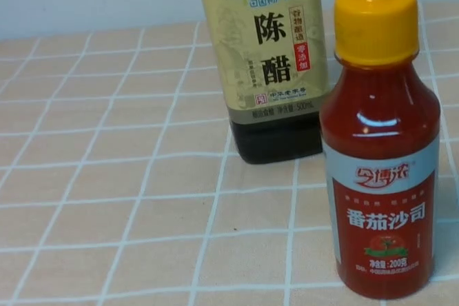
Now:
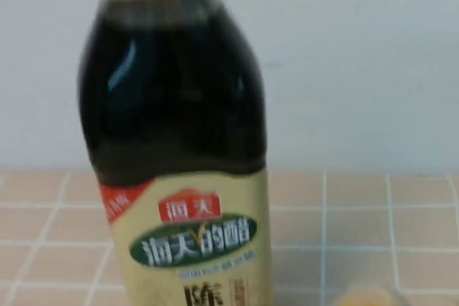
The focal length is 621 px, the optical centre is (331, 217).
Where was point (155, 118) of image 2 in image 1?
out of view
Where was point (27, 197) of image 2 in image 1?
[111, 45]
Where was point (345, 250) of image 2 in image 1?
hidden
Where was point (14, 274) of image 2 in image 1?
[110, 92]
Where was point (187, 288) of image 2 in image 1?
[257, 18]
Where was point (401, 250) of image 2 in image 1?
[434, 50]
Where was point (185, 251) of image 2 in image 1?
out of view
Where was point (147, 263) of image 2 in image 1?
out of view
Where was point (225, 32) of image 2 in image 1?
out of view
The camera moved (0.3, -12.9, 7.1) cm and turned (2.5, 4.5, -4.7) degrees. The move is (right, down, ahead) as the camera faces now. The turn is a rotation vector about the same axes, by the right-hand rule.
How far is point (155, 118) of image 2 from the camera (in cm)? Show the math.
In image 1: out of view, so can't triangulate
Estimated depth ≈ 21.3 cm
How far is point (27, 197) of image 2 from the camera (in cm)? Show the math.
In image 1: (111, 45)
Lens distortion: small
Corrected for the turn = (111, 45) rotated by (-2.5, -4.5, 4.7) degrees = (72, 49)
Shift in y = 49 - 197 = -148 px
Pixels from centre = 49 - 217 = -168 px
Depth = (focal length × move down - pixels from centre × move ahead) / shift = (621 × (-12.9) - (-168) × 7.1) / (-148) = (-8010.9 - (-1192.8)) / (-148) = -6818.1 / (-148) = 46.1 cm
